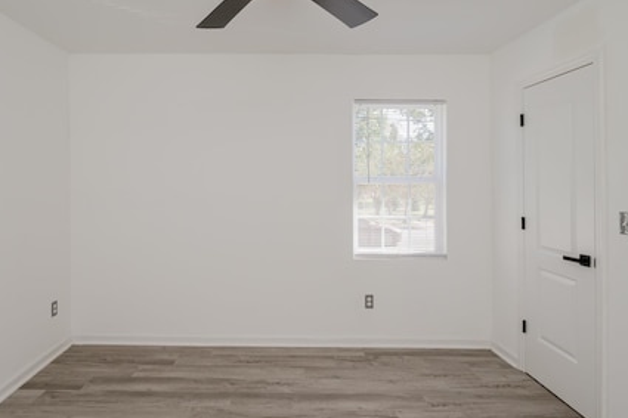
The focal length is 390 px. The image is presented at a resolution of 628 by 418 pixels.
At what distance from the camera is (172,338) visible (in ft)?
11.3

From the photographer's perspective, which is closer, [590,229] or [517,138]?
[590,229]

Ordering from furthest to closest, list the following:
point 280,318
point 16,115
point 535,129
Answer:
point 280,318, point 535,129, point 16,115

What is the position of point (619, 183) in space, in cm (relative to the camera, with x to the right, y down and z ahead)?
(164, -15, 232)

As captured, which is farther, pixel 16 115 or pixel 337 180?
pixel 337 180

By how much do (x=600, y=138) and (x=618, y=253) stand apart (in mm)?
648

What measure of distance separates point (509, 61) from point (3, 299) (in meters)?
4.15

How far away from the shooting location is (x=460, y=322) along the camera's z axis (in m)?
3.67

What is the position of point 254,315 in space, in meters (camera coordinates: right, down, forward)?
(-0.55, 0.92, 3.50)

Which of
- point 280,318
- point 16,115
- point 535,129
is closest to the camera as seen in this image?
point 16,115

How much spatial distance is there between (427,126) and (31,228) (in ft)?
11.1

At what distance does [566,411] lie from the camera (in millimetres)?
2784

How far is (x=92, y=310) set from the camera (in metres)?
3.34

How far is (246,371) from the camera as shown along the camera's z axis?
305 centimetres

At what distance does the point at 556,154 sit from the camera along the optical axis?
2774mm

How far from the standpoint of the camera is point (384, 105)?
140 inches

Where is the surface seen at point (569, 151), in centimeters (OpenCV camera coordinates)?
(161, -39, 265)

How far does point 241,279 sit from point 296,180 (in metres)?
1.00

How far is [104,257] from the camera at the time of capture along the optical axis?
3311mm

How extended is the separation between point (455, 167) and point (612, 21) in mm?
1521

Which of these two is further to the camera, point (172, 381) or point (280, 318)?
point (280, 318)

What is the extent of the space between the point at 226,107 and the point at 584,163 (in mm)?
2609

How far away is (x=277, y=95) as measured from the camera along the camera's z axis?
3354mm
